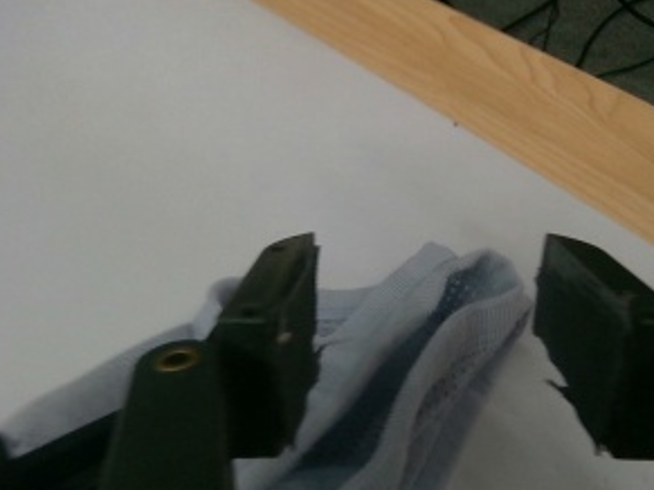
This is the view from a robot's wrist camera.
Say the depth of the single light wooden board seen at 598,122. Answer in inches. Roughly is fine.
10

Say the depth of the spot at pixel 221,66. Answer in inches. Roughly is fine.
12

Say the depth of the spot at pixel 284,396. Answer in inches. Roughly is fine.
3

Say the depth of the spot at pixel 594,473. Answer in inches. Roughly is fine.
6

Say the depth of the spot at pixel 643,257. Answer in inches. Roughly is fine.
7

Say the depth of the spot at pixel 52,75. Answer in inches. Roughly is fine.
13

